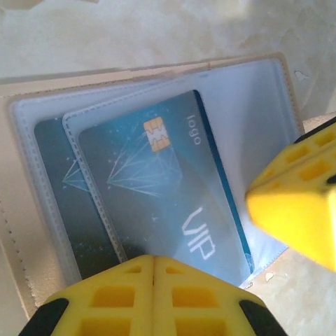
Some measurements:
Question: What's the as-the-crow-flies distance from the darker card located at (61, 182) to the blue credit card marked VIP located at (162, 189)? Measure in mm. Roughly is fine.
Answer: 37 millimetres

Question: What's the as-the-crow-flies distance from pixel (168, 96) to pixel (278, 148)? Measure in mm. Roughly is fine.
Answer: 73 millimetres

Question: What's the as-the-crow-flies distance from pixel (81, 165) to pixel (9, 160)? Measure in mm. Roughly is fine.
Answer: 22 millimetres

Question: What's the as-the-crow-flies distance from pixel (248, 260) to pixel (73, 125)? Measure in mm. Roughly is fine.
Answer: 95 millimetres

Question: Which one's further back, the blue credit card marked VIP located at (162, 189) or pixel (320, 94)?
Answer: Pixel (320, 94)

